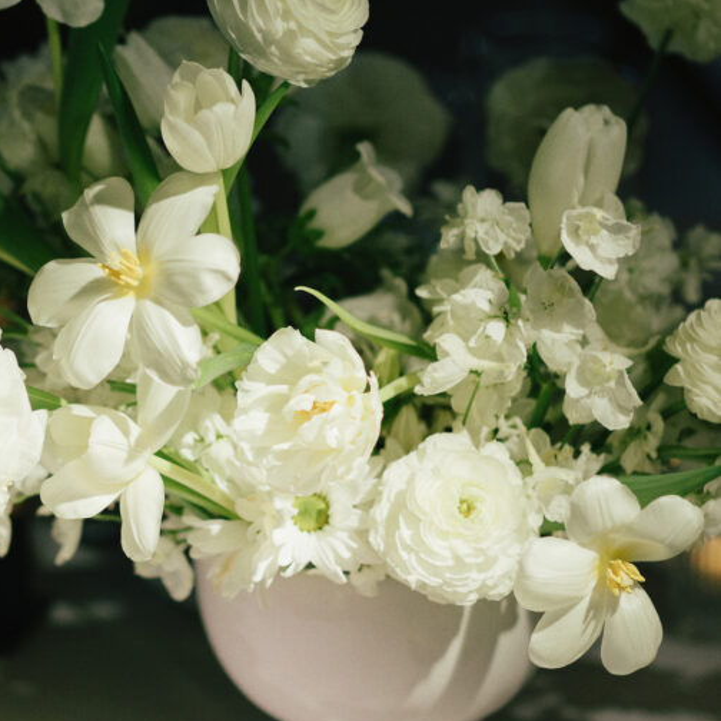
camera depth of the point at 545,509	37.6 inches
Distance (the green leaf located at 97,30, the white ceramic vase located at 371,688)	12.0 inches
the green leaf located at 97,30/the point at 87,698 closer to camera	The green leaf located at 97,30
